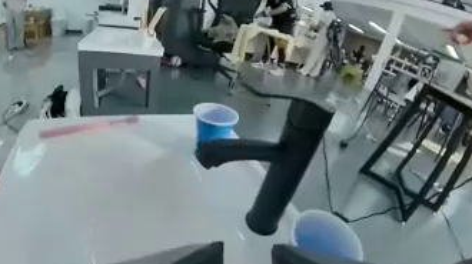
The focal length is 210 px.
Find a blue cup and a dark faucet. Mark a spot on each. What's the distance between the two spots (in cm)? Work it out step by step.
Blue cup: at (216, 120), depth ~ 34.6 cm
Dark faucet: at (291, 156), depth ~ 21.1 cm
Difference across the image ~ 10.5 cm
Depth difference = 34.6 - 21.1 = 13.5 cm
Straight-line distance = sqrt(difference across the image**2 + depth difference**2) = sqrt(10.5**2 + 13.5**2) = 17.1 cm
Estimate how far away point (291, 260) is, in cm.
8.8
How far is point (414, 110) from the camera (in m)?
1.08
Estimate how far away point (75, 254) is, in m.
0.17
